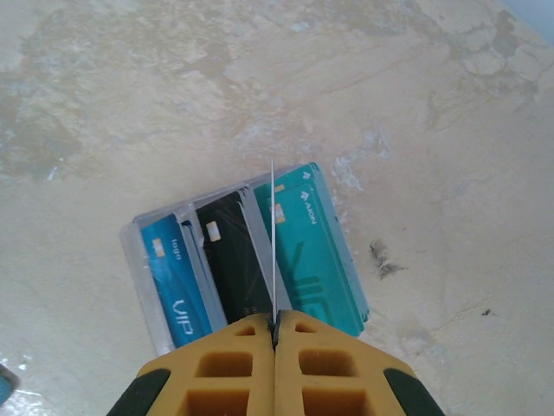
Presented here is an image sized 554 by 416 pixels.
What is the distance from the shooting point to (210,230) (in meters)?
0.195

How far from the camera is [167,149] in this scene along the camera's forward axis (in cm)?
24.3

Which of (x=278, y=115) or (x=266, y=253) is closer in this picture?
(x=266, y=253)

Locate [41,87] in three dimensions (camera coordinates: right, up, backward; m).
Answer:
(-0.161, 0.082, -0.232)

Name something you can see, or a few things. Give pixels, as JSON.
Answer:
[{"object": "thin card", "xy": [273, 234]}]

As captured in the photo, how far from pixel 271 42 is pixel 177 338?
8.94 inches

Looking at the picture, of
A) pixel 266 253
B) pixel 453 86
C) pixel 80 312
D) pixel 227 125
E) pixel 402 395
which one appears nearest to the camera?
pixel 402 395

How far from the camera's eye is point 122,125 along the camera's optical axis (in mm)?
240

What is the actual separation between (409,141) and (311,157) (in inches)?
3.41

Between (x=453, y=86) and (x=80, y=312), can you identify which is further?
(x=453, y=86)

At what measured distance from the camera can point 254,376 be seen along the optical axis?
61mm

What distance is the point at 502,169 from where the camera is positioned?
0.971 ft

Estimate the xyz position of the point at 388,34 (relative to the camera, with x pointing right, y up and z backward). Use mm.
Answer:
(98, 148, -292)

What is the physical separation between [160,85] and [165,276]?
13.9 centimetres

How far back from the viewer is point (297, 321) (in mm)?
84

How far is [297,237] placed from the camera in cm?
18.9

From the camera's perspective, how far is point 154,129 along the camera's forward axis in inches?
9.58

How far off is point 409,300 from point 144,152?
226 mm
